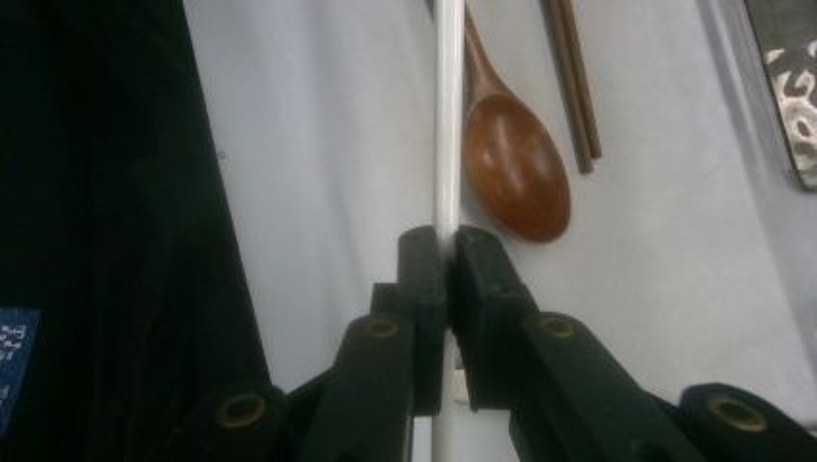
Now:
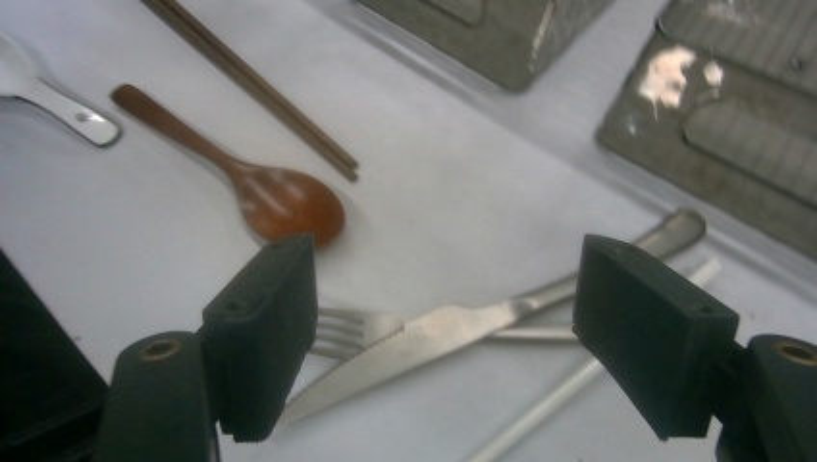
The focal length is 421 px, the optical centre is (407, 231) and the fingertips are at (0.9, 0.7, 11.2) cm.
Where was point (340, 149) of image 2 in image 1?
[594, 126]
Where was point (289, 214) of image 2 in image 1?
[524, 193]
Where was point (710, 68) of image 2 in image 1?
out of view
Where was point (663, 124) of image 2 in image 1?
out of view
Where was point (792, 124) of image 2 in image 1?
out of view
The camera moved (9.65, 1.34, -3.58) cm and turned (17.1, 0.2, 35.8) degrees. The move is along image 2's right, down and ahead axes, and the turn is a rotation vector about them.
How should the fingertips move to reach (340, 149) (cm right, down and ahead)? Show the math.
Same point in image 1: (594, 126)
Lens distortion: small
With the camera's turn undone = (594, 126) rotated by (-17.1, -0.2, -35.8) degrees = (527, 163)
Shift in x = 527 - 340 = 187 px
Pixels from centre = 527 - 407 = 120 px
Depth = (focal length * move right - pixels from centre * move ahead) / shift = (421 * 9.65 - 120 * (-3.58)) / 187 = (4062.65 - (-429.6)) / 187 = 4492.25 / 187 = 24.0 cm
Right of the camera = (x - centre x) * depth / focal length = (340 - 407) * 24.0 / 421 = -3.8 cm
Down from the camera = (y - centre y) * depth / focal length = (149 - 231) * 24.0 / 421 = -4.7 cm
From the fingertips = (right, down, depth) - fingertips = (-3.8, -4.7, 24.0) - (0.9, 0.7, 11.2) = (-4.7, -5.4, 12.8) cm
Would closing now pinch that exact spot? no
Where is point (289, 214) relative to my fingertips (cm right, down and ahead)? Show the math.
Same point in image 1: (524, 193)
Lens distortion: small
With the camera's turn undone = (524, 193) rotated by (-17.1, -0.2, -35.8) degrees = (516, 251)
Shift in x = 516 - 289 = 227 px
Pixels from centre = 516 - 407 = 109 px
Depth = (focal length * move right - pixels from centre * move ahead) / shift = (421 * 9.65 - 109 * (-3.58)) / 227 = (4062.65 - (-390.22)) / 227 = 4452.87 / 227 = 19.6 cm
Right of the camera = (x - centre x) * depth / focal length = (289 - 407) * 19.6 / 421 = -5.5 cm
Down from the camera = (y - centre y) * depth / focal length = (214 - 231) * 19.6 / 421 = -0.8 cm
From the fingertips = (right, down, depth) - fingertips = (-5.5, -0.8, 19.6) - (0.9, 0.7, 11.2) = (-6.4, -1.5, 8.4) cm
Would closing now pinch that exact spot? no
